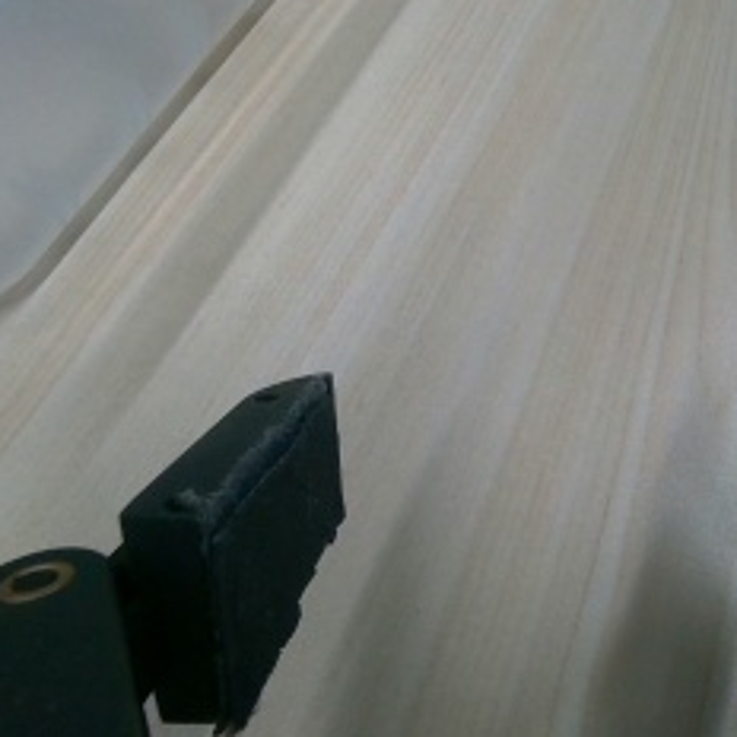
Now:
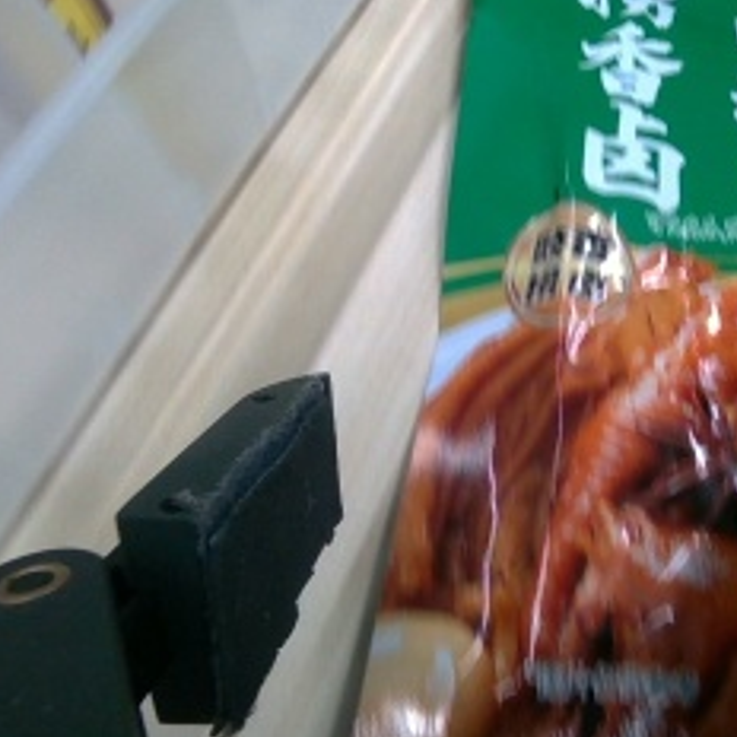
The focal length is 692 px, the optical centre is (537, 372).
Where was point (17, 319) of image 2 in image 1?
[57, 65]
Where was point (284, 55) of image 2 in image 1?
out of view
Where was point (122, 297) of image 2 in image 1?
[134, 97]
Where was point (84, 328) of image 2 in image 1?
[104, 109]
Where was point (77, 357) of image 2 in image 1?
[97, 135]
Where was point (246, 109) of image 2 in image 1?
out of view
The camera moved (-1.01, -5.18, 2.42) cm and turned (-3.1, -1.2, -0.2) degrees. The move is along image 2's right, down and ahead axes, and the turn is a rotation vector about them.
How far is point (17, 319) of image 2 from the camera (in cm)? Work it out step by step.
In image 1: (57, 65)
Lens distortion: small
Corrected for the turn = (57, 65) rotated by (3.1, 1.2, 0.2) degrees = (67, 22)
Shift in y = 22 - 319 = -297 px
Pixels from centre = 22 - 372 = -350 px
Depth = (focal length * move down - pixels from centre * move ahead) / shift = (692 * (-5.18) - (-350) * 2.42) / (-297) = (-3584.56 - (-847)) / (-297) = -2737.56 / (-297) = 9.2 cm
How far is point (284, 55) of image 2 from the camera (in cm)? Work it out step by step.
In image 1: out of view, so can't triangulate
Depth ~ 13.3 cm
